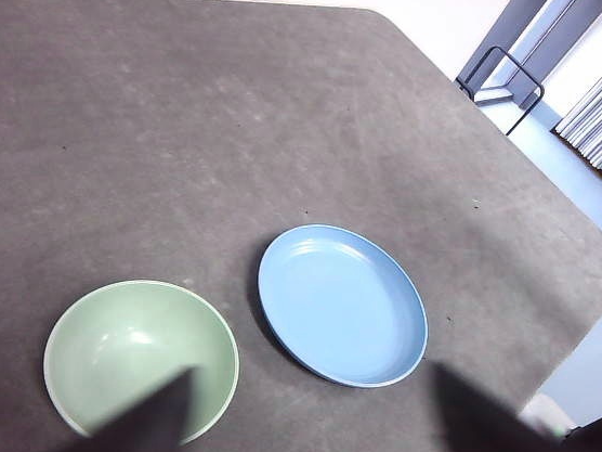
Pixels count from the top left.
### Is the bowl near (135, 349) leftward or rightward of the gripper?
left

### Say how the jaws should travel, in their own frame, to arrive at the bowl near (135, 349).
15.2 cm left, 14.5 cm down and 25.6 cm forward

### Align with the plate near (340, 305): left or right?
right

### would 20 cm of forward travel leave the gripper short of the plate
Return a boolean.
True

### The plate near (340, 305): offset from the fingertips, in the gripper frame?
2.6 cm right, 16.5 cm down and 38.0 cm forward

